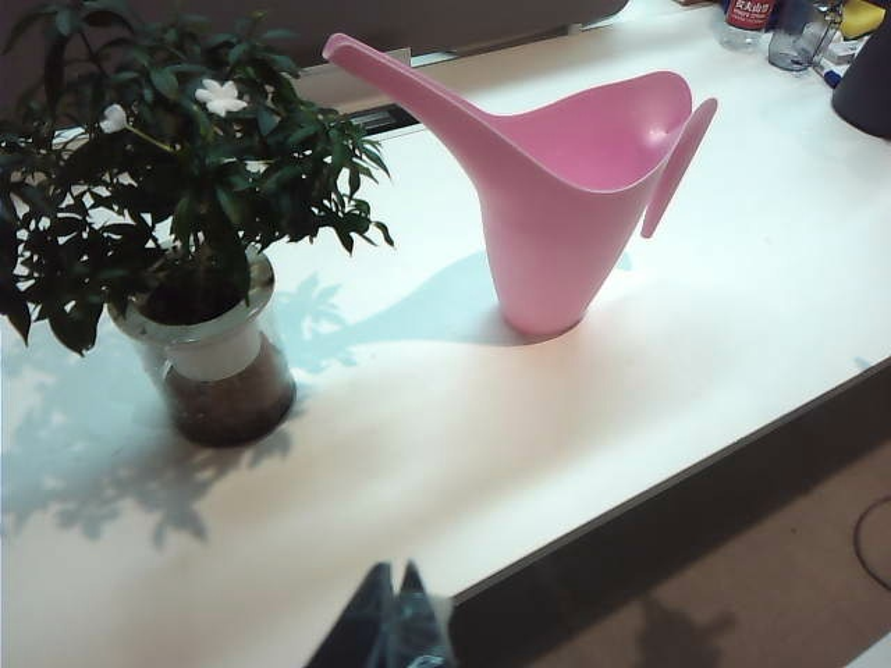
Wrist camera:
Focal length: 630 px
Question: After going 0.6 meters forward, am I still short of the plant? Write 1 for yes and 0 for no.
Answer: 0

Question: From the wrist camera, does the plant show up left or right of the gripper?
Answer: Left.

